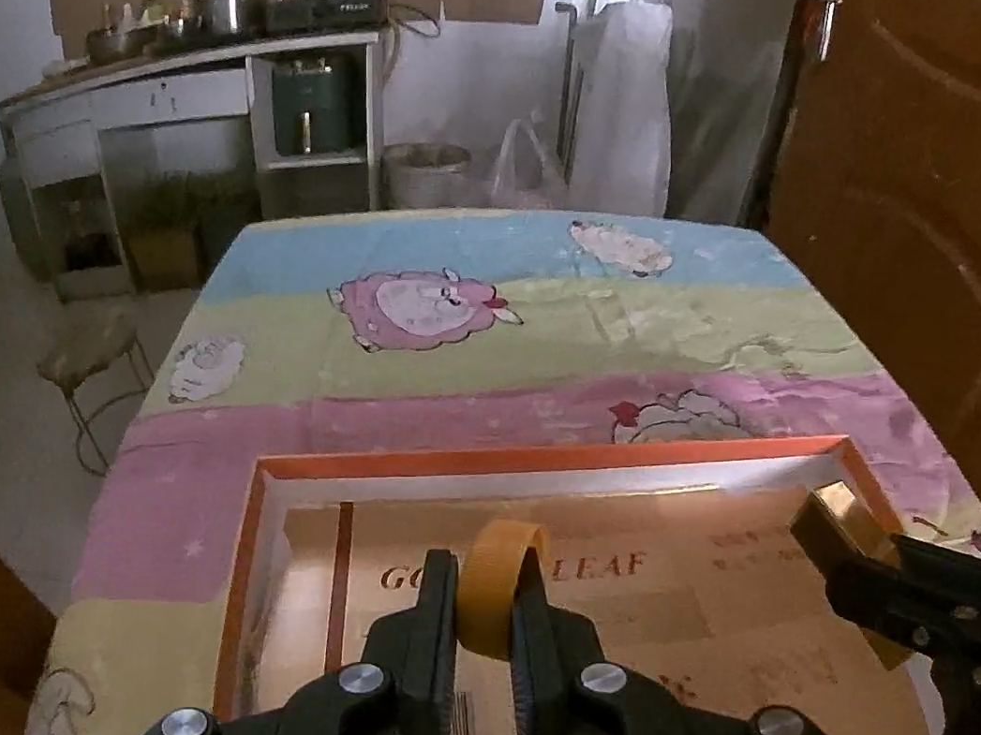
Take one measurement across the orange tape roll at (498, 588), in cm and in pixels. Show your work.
Physical size: about 2.9 cm
Opposite edges: (470, 651), (520, 520)
Apparent size = sqrt((520 - 470)^2 + (651 - 520)^2) = 140 px
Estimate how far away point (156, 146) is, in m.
1.516
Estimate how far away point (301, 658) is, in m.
0.200
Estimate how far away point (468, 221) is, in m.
0.507
